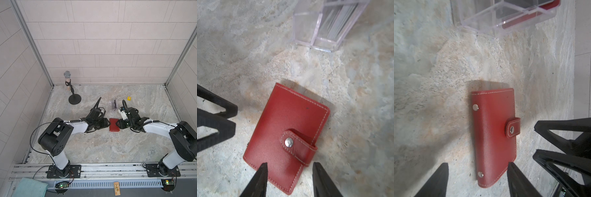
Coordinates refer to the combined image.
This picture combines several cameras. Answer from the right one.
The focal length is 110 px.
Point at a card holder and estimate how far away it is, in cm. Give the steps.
Position in the image: (493, 130)
Edge pixels: (494, 89), (500, 177)
Size in the image = √((500 − 494)² + (177 − 89)²) = 88 px
Physical size ≈ 10.4 cm
Distance from the camera = focal length × physical size / size in the image = 110 × 10.4 / 88 = 13.0 cm
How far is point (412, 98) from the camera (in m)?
0.088
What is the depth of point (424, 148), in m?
0.094
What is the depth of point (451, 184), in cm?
11.2
